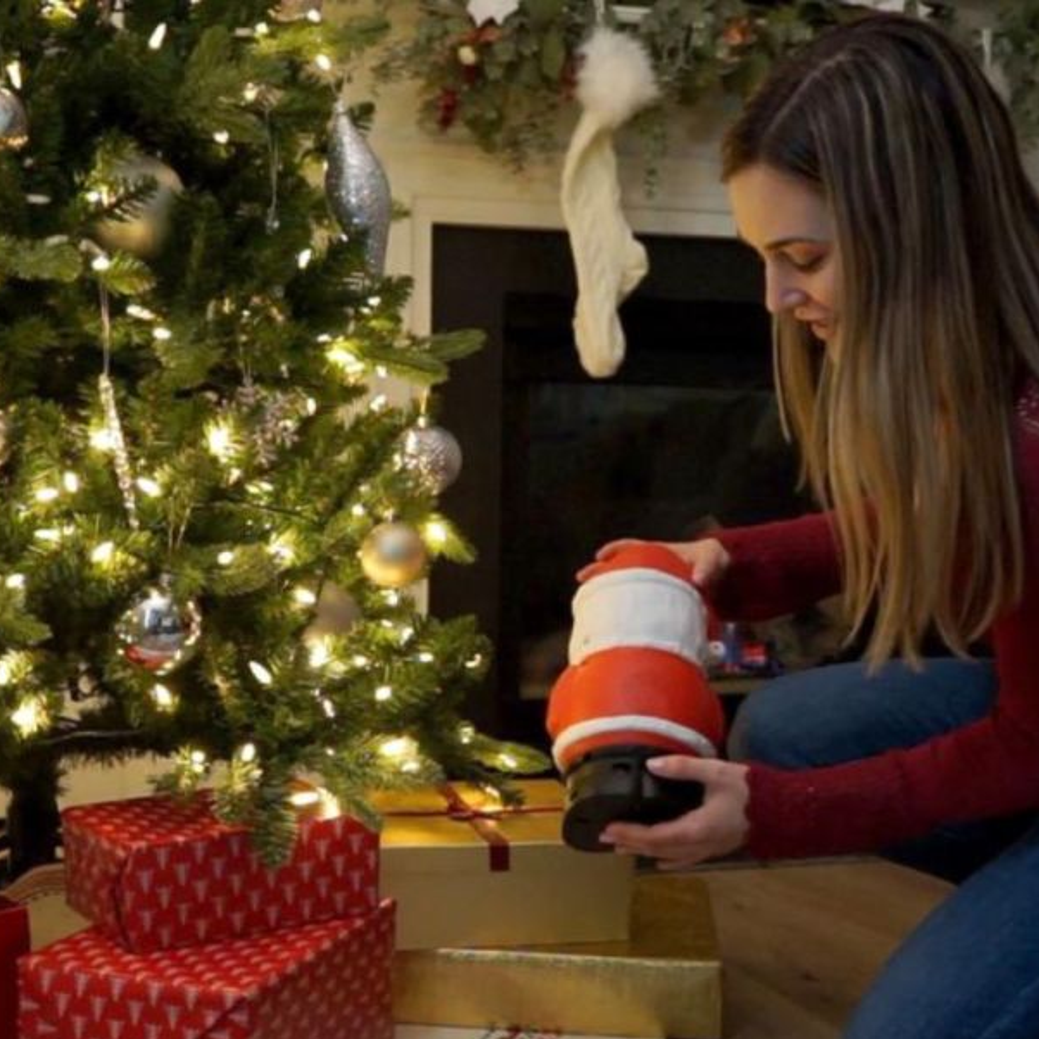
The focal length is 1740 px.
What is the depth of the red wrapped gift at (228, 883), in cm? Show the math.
Edges: (65, 881), (379, 859)
Actual size ≈ 24.5 cm
Apparent size = sqrt((379 - 65)^2 + (881 - 859)^2) = 315 px
Depth = focal length * actual size / apparent size = 1740 * 24.5 / 315 = 135.3 cm
